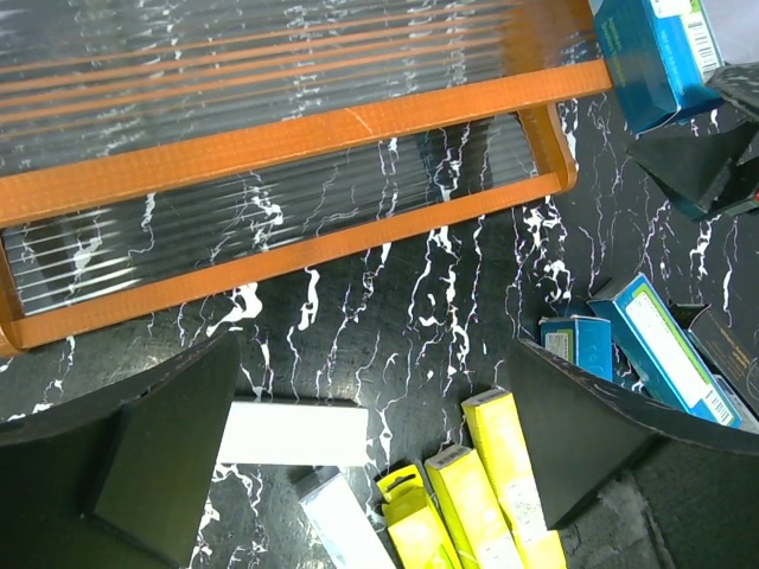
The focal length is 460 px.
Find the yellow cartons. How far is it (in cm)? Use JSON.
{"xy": [474, 498], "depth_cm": 38.0}
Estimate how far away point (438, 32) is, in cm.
45.8
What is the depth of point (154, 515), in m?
0.093
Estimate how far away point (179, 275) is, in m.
0.370
